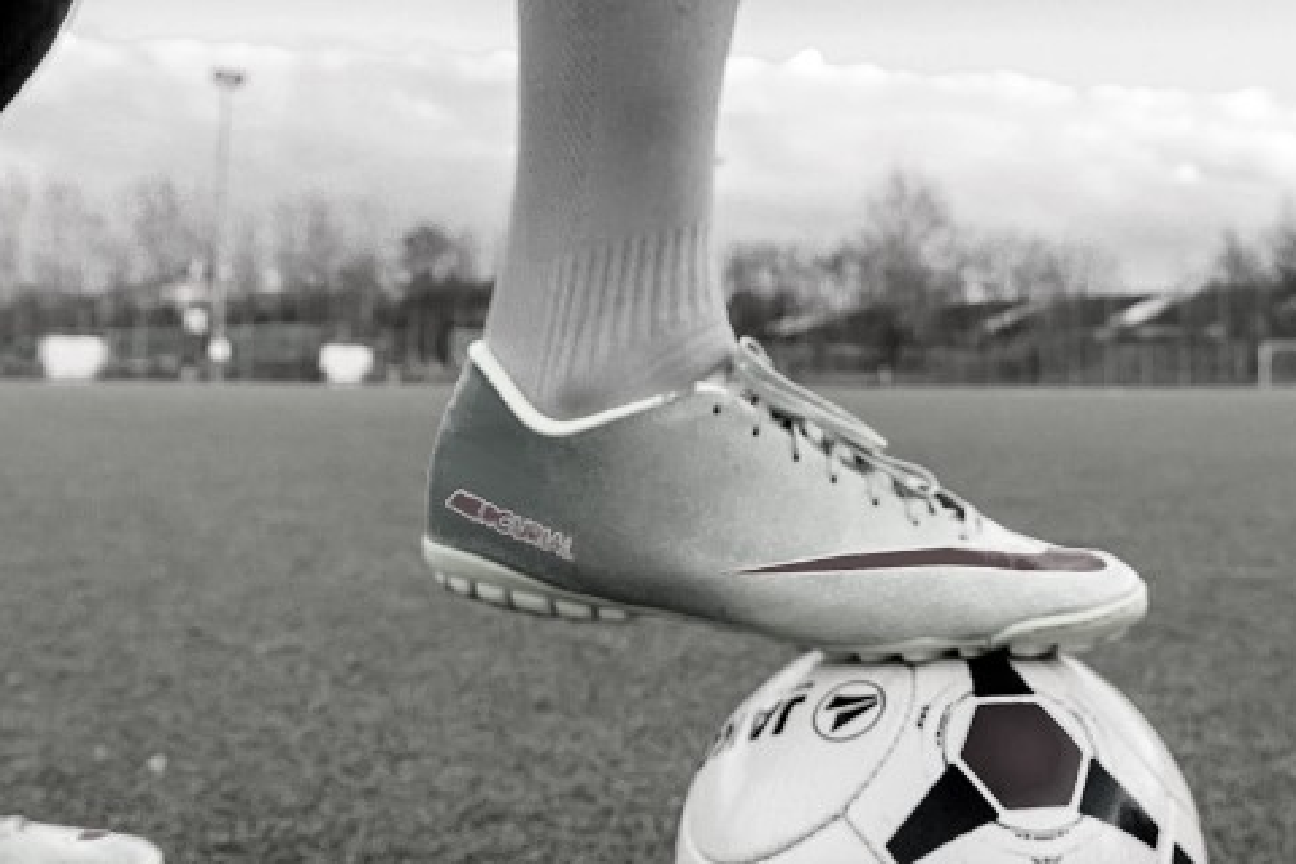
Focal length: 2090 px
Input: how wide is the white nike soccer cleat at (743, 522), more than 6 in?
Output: Nope.
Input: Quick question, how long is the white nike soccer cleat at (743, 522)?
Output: Maybe 11.7 in.
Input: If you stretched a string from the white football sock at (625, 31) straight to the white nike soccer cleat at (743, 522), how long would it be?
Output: Estimated: 8.0 in.
